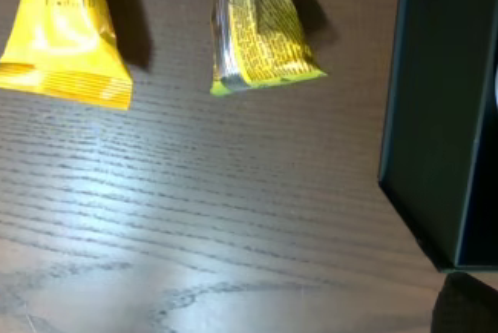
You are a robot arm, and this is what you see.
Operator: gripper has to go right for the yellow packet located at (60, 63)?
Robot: no
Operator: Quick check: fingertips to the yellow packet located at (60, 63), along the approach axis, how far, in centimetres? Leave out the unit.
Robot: 13.6
